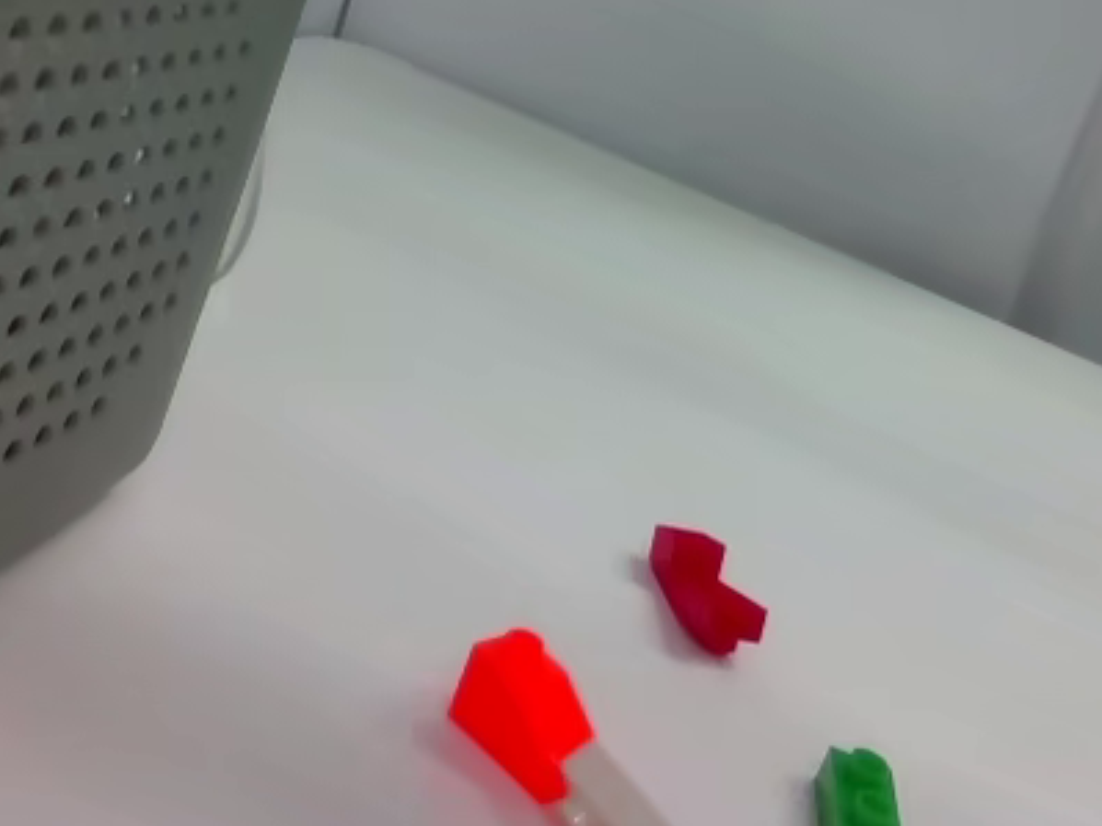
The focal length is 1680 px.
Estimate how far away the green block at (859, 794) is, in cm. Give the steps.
Real span: about 1.9 cm
Edge pixels: (813, 794), (896, 794)
Span in the image = 896 - 813 = 83 px
Depth = focal length * real span / span in the image = 1680 * 1.9 / 83 = 38.5 cm
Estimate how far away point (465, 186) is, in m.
0.753
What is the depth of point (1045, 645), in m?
0.506
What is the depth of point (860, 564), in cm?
51.8
